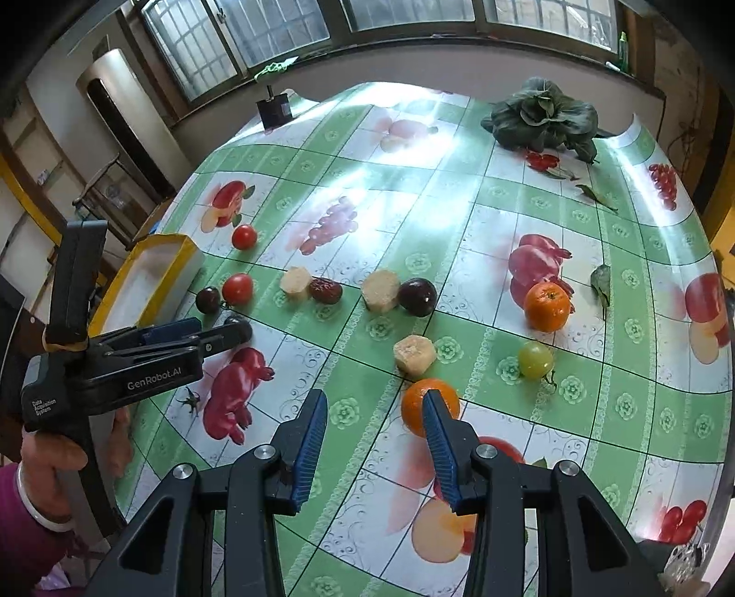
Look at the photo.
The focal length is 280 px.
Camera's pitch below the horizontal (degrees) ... 54
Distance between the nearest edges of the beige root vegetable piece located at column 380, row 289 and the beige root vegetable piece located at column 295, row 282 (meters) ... 0.051
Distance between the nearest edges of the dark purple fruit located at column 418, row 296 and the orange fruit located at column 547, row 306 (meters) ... 0.066
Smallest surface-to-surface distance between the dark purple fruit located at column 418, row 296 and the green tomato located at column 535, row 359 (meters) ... 0.068
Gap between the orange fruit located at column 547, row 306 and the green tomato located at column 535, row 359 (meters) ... 0.014
